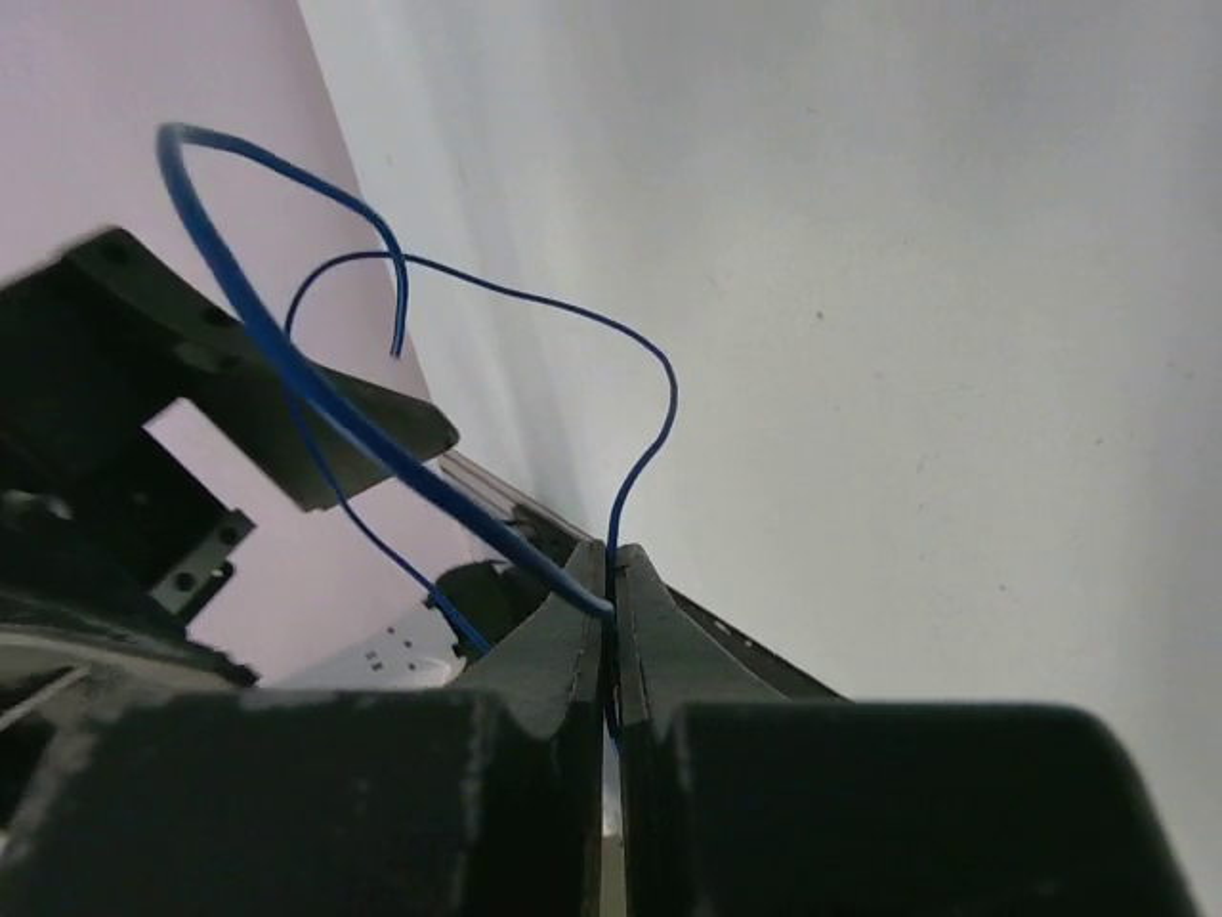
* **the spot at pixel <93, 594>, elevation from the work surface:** 28.5 cm.
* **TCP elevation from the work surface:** 19.8 cm.
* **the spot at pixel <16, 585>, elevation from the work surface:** 29.6 cm.
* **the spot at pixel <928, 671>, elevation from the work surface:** 0.0 cm.
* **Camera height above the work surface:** 25.8 cm.
